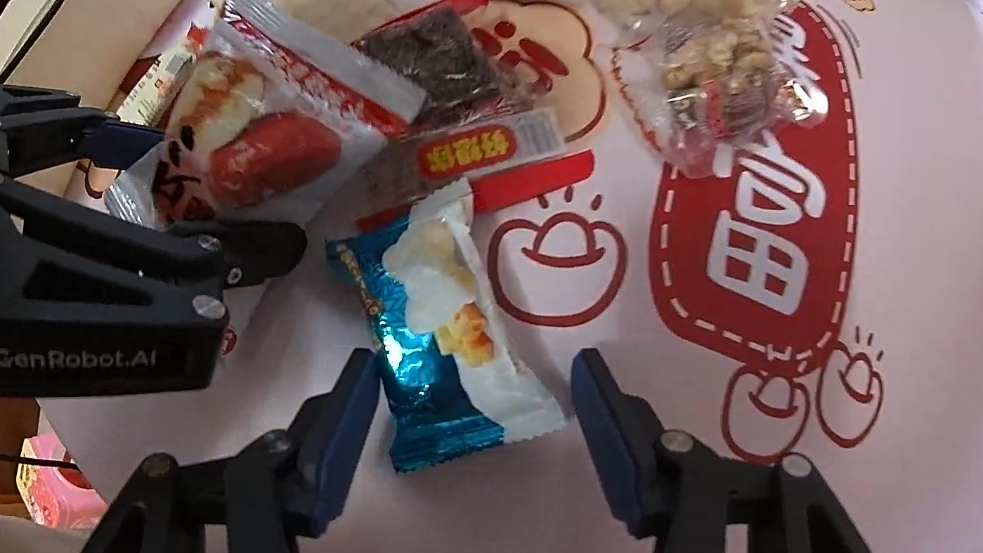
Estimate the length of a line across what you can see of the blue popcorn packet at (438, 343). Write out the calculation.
Physical size ≈ 6.8 cm
Opposite edges: (389, 225), (482, 448)
Size in pixels = √((482 − 389)² + (448 − 225)²) = 242 px
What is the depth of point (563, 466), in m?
0.12
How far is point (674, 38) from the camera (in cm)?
13.3
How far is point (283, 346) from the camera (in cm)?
13.6
